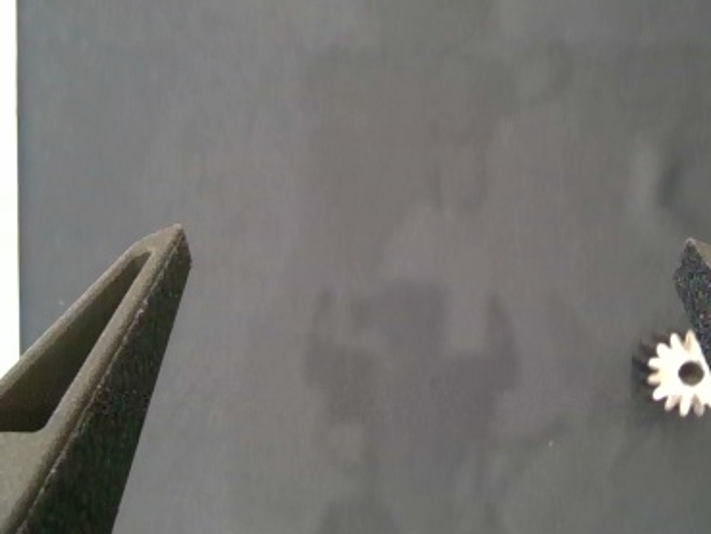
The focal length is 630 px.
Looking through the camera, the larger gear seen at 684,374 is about 38.3 cm away.
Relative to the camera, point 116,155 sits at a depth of 42.8 cm.
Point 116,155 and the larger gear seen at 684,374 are 39.7 cm apart.
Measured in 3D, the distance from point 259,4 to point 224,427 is 28.3 cm.
